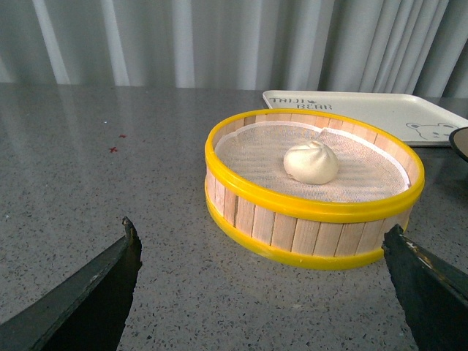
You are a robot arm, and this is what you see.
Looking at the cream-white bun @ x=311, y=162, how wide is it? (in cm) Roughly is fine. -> around 5 centimeters
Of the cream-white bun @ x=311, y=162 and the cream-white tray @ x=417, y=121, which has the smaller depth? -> the cream-white bun
